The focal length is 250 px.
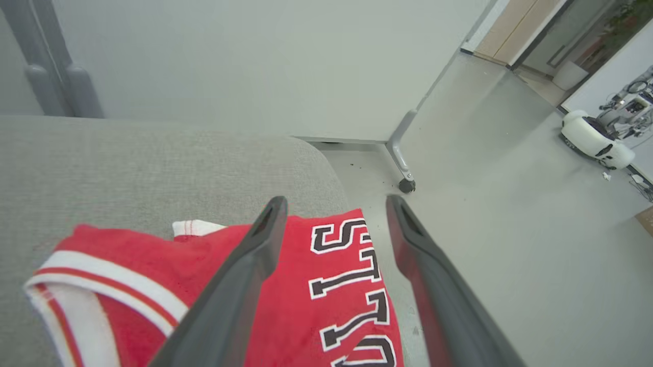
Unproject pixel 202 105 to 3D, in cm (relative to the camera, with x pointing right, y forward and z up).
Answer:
(-29.1, 57.7, 18.3)

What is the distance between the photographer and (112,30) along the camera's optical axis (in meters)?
0.410

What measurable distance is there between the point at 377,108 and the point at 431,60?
7.32 inches

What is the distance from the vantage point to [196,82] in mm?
529

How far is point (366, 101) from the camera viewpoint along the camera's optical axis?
0.711 m

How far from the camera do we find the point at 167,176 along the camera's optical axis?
249 millimetres

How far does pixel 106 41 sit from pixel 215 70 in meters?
0.185

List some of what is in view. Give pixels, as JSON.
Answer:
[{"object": "wheeled table leg", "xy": [402, 167]}, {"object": "white machine", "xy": [595, 137]}, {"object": "garment", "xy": [316, 285]}]

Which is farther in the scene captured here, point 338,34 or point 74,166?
point 338,34

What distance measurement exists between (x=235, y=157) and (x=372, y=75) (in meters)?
0.487

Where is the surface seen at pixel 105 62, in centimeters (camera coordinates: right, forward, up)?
(-41.3, 44.7, 22.8)

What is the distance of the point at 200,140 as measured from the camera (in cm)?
29.1

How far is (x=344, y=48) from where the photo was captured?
565mm

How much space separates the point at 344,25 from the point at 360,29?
40mm

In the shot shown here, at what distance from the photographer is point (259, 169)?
294 millimetres

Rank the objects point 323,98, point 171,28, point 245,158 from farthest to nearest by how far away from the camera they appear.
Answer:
1. point 323,98
2. point 171,28
3. point 245,158

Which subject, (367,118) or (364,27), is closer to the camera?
(364,27)

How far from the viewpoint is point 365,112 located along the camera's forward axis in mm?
747
